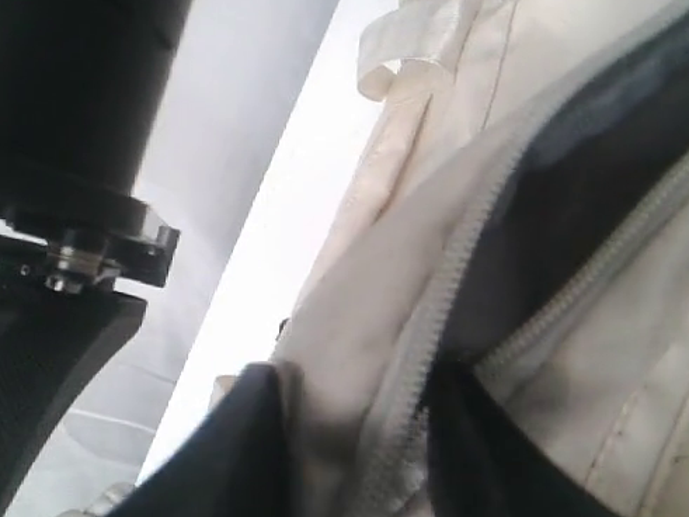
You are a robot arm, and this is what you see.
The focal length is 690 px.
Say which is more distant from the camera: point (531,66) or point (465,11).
Point (465,11)
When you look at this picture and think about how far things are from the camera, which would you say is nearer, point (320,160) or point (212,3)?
Point (320,160)
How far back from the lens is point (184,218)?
Approximately 71.5 cm
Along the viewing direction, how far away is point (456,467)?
Approximately 9.3 cm
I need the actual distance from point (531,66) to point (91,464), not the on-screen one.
Approximately 54.9 cm
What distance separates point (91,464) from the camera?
Approximately 66.1 cm
